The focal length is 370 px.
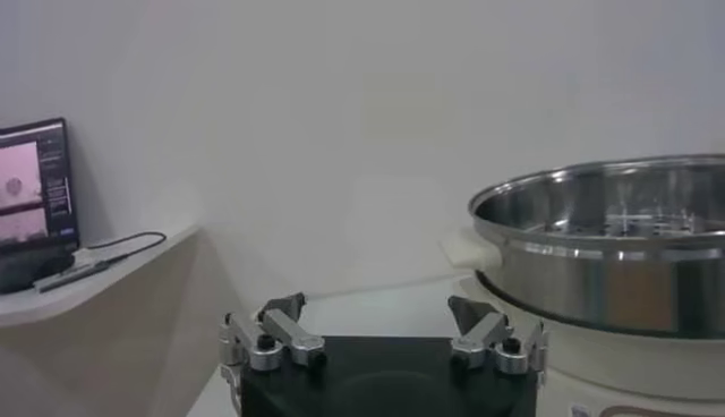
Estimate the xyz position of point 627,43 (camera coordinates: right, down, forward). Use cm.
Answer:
(45.3, -28.6, 63.5)

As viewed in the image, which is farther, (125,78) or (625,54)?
(125,78)

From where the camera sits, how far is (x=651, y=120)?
65.3 centimetres

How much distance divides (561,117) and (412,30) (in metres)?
0.310

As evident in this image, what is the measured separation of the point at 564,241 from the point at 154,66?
2.489 feet

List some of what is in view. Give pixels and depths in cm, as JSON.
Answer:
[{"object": "steamer", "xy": [612, 255], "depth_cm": 26.4}]

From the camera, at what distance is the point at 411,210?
2.383 ft

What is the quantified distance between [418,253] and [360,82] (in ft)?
1.132

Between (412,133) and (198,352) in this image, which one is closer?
(412,133)

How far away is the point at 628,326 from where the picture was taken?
0.886 feet

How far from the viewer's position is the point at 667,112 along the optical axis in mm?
646

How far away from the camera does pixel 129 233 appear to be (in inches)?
30.40

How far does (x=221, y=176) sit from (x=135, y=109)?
0.692ft

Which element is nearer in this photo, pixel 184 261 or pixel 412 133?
pixel 412 133

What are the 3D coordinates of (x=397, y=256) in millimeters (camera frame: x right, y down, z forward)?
(66, 93, 746)

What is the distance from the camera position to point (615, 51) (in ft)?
2.100

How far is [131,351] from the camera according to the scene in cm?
82.7

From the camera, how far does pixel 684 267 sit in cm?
24.6
